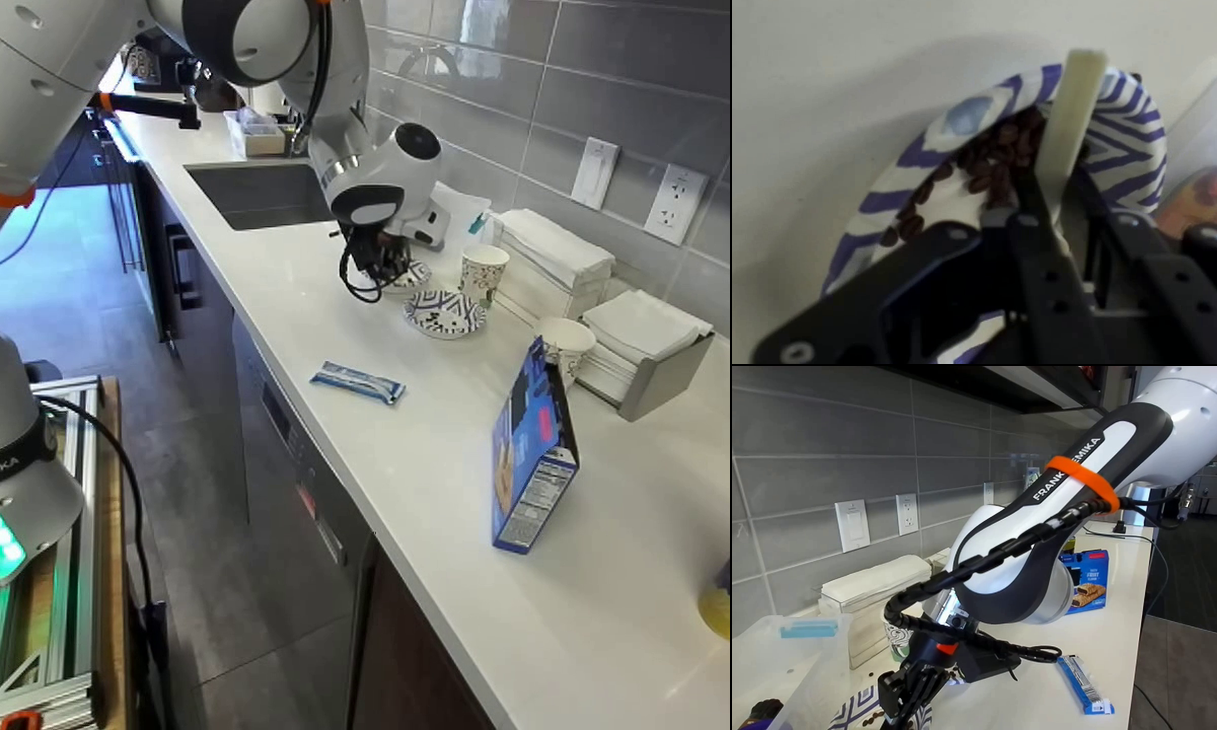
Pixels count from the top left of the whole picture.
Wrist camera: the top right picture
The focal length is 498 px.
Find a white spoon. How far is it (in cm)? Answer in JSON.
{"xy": [1072, 107], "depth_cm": 14.7}
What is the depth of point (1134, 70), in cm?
22.3
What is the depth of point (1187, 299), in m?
0.091
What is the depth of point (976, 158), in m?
0.188
